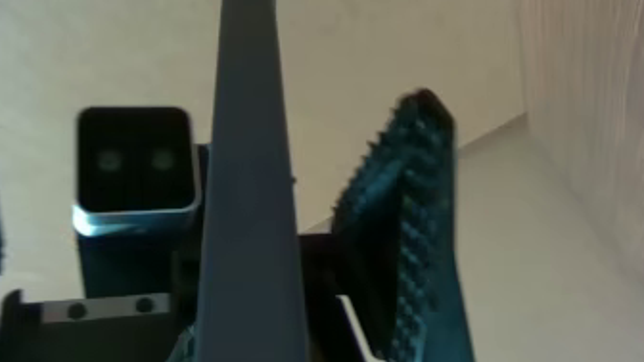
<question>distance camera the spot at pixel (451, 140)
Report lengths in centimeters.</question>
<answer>13.9 cm or so.</answer>
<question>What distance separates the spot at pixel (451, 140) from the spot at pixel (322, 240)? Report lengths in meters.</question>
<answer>Somewhere around 0.072 m.</answer>
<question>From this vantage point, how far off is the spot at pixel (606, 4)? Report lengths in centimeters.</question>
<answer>About 47.3 cm from the camera.</answer>
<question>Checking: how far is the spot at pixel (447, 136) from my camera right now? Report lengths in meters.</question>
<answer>About 0.140 m from the camera.</answer>
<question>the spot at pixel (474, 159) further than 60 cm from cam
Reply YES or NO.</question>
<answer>YES</answer>
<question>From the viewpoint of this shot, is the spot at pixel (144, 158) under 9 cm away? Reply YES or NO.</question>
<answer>NO</answer>
